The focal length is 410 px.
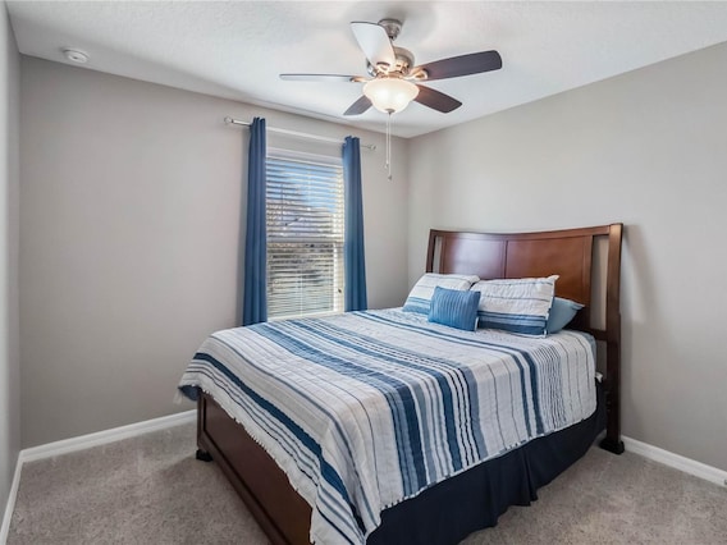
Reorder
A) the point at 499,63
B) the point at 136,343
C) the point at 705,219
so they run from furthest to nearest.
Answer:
the point at 136,343
the point at 705,219
the point at 499,63

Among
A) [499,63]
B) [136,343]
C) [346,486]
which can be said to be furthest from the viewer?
[136,343]

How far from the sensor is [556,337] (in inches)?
98.7

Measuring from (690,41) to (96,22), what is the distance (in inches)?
129

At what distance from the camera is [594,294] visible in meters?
2.84

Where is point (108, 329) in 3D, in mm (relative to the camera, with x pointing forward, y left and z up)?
(2882, 1771, -396)

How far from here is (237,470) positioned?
7.12 feet

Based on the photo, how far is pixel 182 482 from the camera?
2357 mm

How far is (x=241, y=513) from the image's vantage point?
2.08 meters

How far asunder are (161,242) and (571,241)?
302 cm

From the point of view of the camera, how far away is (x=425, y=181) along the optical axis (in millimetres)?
4229

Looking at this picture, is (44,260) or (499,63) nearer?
(499,63)

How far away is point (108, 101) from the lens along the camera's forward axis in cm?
284

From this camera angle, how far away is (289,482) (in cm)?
164

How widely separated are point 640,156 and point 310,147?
8.64 feet

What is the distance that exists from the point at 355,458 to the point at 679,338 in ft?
7.40

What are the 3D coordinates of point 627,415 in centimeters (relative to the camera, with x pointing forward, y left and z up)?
(269, -180, -97)

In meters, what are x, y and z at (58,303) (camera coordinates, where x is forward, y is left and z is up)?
(2.72, 1.99, -0.20)

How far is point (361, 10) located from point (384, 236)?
2447mm

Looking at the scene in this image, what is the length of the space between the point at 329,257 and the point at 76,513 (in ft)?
8.47

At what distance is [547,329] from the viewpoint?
257 cm

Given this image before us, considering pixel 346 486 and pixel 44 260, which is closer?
pixel 346 486

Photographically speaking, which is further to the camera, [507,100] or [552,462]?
[507,100]
